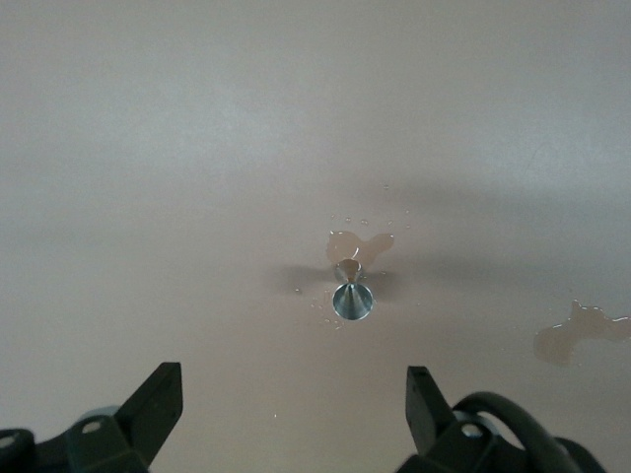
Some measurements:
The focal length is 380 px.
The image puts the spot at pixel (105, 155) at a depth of 54.2cm.
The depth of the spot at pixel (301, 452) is 63.1cm.
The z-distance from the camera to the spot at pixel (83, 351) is 60.9cm.
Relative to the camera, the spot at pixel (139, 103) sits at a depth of 52.5cm.
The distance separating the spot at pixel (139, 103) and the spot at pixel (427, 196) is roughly 42.1cm.
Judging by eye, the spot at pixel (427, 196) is 53.7cm from the camera.
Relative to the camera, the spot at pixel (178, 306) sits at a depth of 58.6cm.
